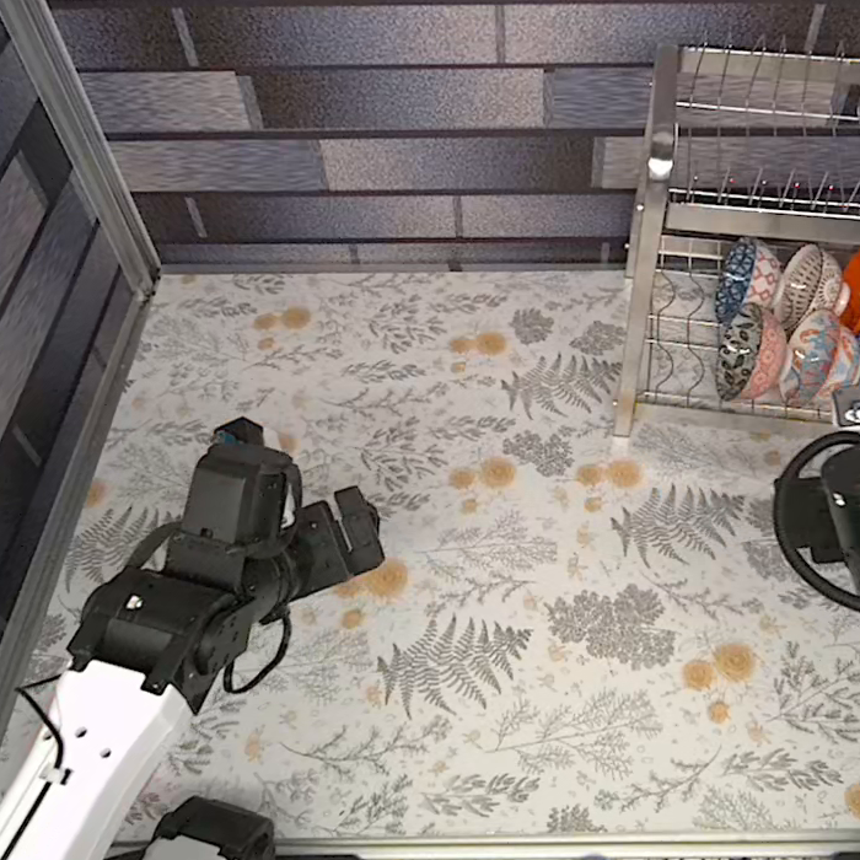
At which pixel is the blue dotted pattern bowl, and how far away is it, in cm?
(740, 264), 116.1 cm
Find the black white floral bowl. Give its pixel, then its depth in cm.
(736, 339), 109.4 cm
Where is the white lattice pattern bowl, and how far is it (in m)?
(800, 279), 1.158 m
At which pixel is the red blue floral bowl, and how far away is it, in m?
(818, 364), 1.079 m
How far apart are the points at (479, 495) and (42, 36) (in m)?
0.695
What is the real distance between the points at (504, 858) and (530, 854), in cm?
2.3
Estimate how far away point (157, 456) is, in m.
1.046
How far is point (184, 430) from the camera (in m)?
1.072
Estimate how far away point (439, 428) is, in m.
1.071
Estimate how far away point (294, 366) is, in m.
1.132
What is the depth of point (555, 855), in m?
0.794
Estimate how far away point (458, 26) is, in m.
1.005
